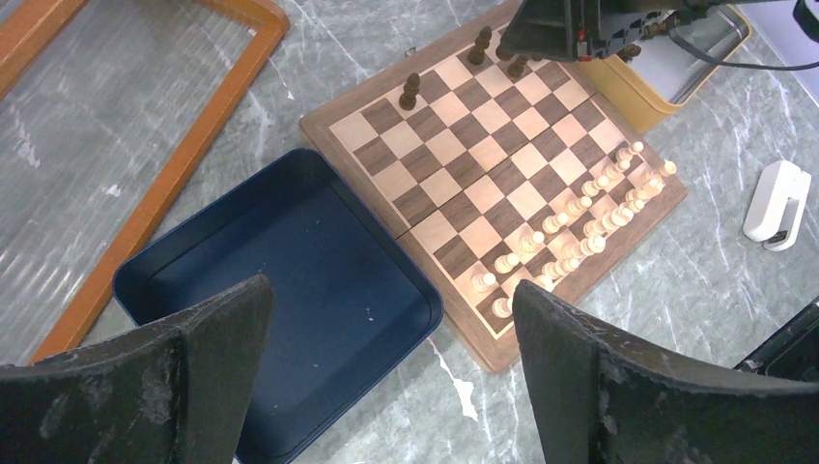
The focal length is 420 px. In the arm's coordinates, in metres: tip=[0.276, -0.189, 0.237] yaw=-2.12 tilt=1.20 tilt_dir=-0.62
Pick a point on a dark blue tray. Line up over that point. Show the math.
Dark blue tray: pixel (291, 227)
Where the gripper would land: (357, 332)
Gap right in the picture ≈ -0.064 m
Gap up in the picture ≈ 0.092 m
Picture right, in the arm's axes = (cos(yaw), sin(yaw)) = (cos(-2.12), sin(-2.12)) = (-0.522, -0.853)
Picture up, in the arm's axes = (-sin(yaw), cos(yaw)) = (0.853, -0.522)
Move = gap right × picture right + gap up × picture up = -0.064 × (-0.522, -0.853) + 0.092 × (0.853, -0.522) = (0.112, 0.007) m
Target = tip + move = (0.276, -0.189) + (0.112, 0.007) = (0.388, -0.182) m
Distance to move = √(0.112² + 0.007²) = 0.112 m
Lined up already (within 0.02 m)? 0.112 ≥ 0.02, so no
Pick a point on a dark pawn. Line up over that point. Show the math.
Dark pawn: pixel (413, 81)
Where the gripper would land: (357, 332)
Gap right in the picture ≈ 0.038 m
Gap up in the picture ≈ 0.221 m
Picture right, in the arm's axes = (cos(yaw), sin(yaw)) = (cos(-2.12), sin(-2.12)) = (-0.522, -0.853)
Picture up, in the arm's axes = (-sin(yaw), cos(yaw)) = (0.853, -0.522)
Move = gap right × picture right + gap up × picture up = 0.038 × (-0.522, -0.853) + 0.221 × (0.853, -0.522) = (0.169, -0.148) m
Target = tip + move = (0.276, -0.189) + (0.169, -0.148) = (0.445, -0.337) m
Distance to move = √(0.169² + (-0.148)²) = 0.225 m
Lined up already (within 0.02 m)? 0.225 ≥ 0.02, so no
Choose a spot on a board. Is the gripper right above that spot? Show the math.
Board: pixel (465, 166)
Where the gripper would land: (357, 332)
Gap right in the picture ≈ 0.093 m
Gap up in the picture ≈ 0.154 m
Picture right, in the arm's axes = (cos(yaw), sin(yaw)) = (cos(-2.12), sin(-2.12)) = (-0.522, -0.853)
Picture up, in the arm's axes = (-sin(yaw), cos(yaw)) = (0.853, -0.522)
Move = gap right × picture right + gap up × picture up = 0.093 × (-0.522, -0.853) + 0.154 × (0.853, -0.522) = (0.083, -0.160) m
Target = tip + move = (0.276, -0.189) + (0.083, -0.160) = (0.359, -0.349) m
Distance to move = √(0.083² + (-0.160)²) = 0.180 m
Lined up (within 0.02 m)? 0.180 ≥ 0.02, so no
